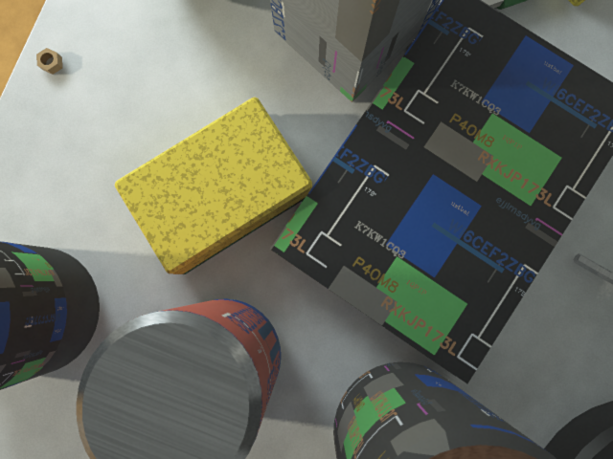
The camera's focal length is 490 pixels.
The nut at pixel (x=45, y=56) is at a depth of 30.8 cm.
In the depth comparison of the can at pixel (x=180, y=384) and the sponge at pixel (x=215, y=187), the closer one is the can.
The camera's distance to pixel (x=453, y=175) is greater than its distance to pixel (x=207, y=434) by 11.0 cm.
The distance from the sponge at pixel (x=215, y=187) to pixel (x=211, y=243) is 3.1 cm.
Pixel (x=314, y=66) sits 30.6 cm from the camera.
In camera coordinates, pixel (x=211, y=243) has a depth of 26.7 cm.
